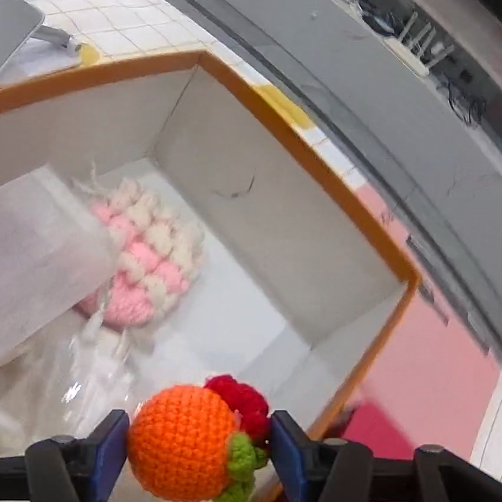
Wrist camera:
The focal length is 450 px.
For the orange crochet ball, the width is 2.7 centimetres.
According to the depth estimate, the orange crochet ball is 11.4 centimetres from the camera.
